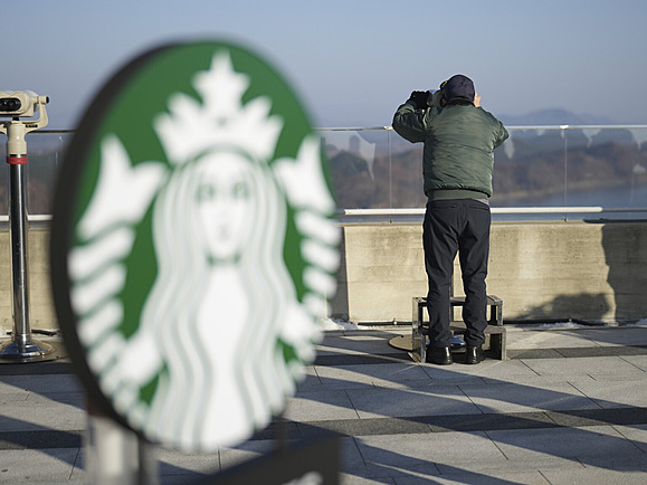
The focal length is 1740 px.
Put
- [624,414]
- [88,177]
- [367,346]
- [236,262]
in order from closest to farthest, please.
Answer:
[88,177] → [236,262] → [624,414] → [367,346]

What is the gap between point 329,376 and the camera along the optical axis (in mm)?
12352

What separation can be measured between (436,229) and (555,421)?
2.99 m

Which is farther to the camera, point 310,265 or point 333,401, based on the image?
point 333,401

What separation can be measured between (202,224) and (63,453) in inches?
258

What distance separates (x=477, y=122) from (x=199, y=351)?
10.3m

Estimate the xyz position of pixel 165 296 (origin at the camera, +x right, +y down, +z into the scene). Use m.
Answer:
(-0.24, 0.08, 2.62)

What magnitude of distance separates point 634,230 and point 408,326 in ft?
7.74

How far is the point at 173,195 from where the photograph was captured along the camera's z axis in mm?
2574

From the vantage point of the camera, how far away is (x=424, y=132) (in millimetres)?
13001

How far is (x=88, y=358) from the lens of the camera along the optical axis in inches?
95.0

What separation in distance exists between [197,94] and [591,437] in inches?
285

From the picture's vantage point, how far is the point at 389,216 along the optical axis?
17.3 metres

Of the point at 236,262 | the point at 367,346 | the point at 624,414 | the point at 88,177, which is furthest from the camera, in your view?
the point at 367,346

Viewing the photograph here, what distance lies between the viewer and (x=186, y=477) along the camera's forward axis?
8.30 meters

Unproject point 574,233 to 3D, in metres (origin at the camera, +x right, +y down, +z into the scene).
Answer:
(2.39, -0.09, 16.50)

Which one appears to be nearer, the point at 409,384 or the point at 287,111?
the point at 287,111

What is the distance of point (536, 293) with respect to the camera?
16518 millimetres

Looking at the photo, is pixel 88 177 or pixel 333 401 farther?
pixel 333 401

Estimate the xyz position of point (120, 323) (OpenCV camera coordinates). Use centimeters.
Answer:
(-29, 12, 247)

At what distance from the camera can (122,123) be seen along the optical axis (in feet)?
8.00

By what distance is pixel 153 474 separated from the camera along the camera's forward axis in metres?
2.93

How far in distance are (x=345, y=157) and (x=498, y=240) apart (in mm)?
2234
